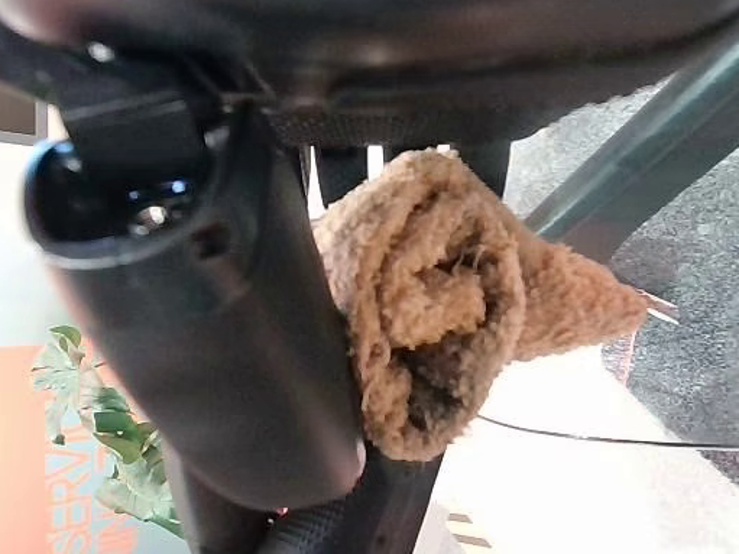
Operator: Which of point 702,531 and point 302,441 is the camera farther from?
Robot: Point 702,531
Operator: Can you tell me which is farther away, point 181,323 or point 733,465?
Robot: Point 733,465
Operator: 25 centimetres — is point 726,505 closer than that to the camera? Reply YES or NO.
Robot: NO
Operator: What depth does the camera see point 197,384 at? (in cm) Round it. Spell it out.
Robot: Seven centimetres
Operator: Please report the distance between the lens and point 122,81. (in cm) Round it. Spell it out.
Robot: Five centimetres
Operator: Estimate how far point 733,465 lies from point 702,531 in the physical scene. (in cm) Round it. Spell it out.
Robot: Eleven centimetres
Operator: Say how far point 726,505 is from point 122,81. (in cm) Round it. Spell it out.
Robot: Eighty-two centimetres
